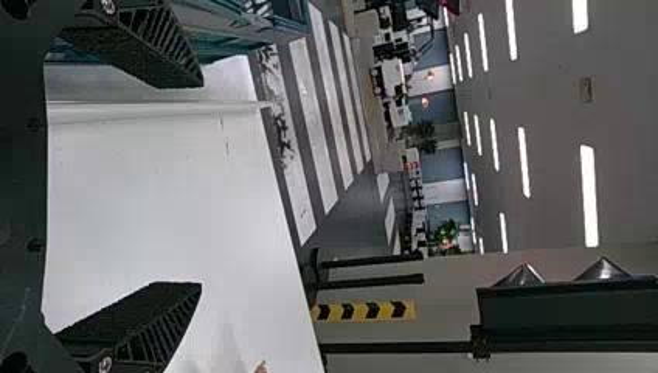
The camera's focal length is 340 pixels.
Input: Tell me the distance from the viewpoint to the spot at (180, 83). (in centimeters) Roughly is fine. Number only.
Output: 26
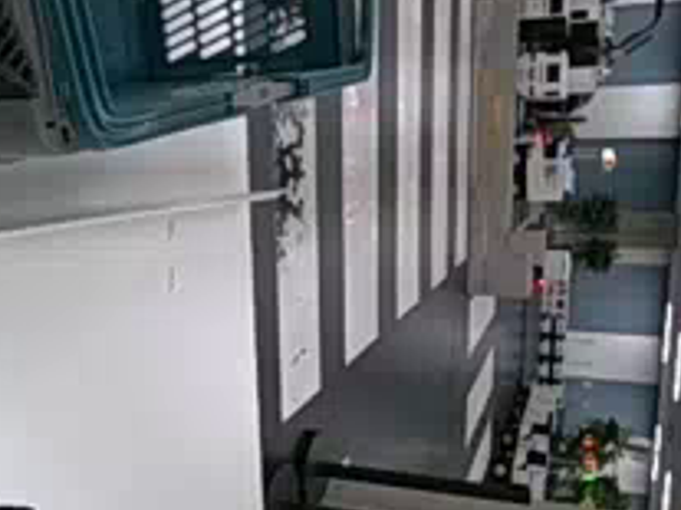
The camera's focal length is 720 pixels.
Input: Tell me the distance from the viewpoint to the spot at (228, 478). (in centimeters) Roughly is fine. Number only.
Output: 64
